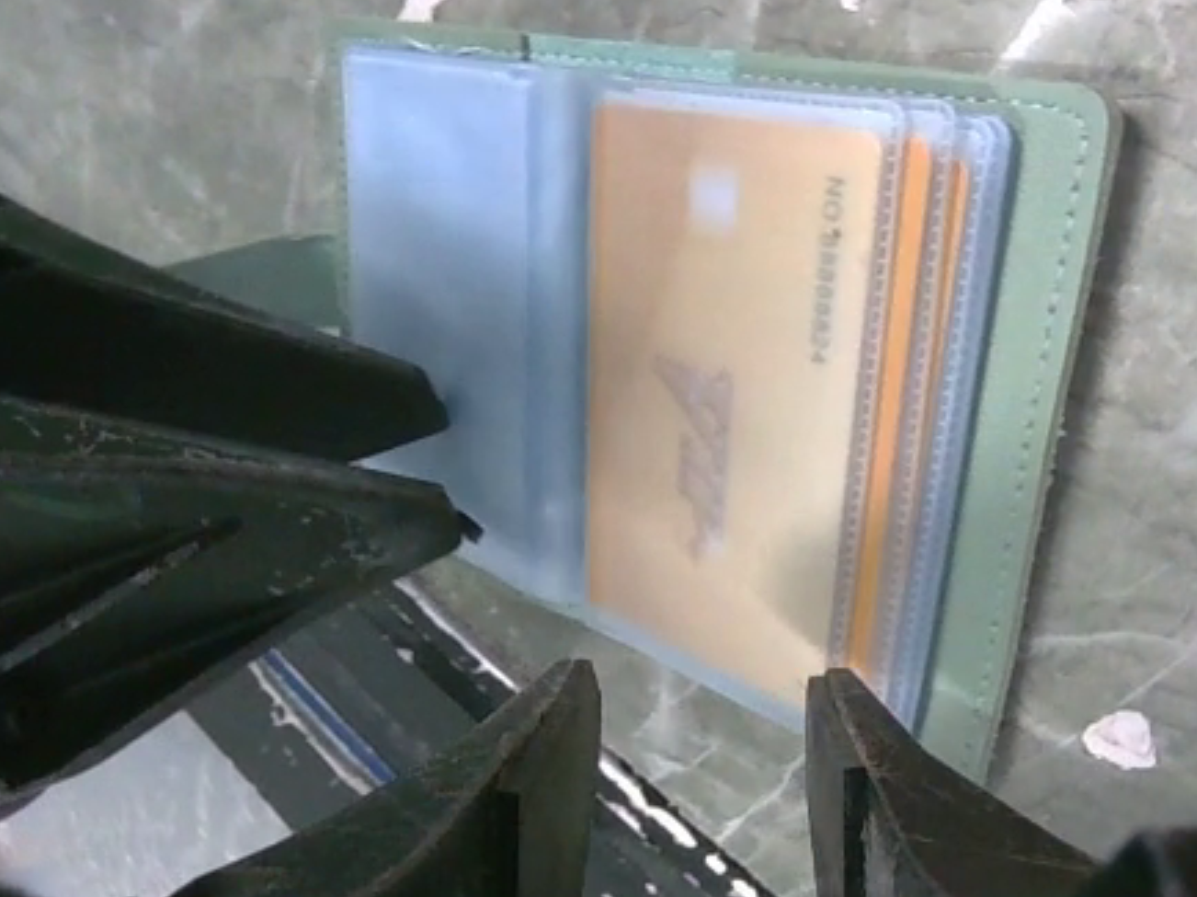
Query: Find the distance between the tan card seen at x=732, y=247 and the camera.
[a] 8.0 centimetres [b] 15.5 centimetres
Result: [b]
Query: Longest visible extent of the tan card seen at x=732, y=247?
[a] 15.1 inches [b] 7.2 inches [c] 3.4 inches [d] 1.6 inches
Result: [c]
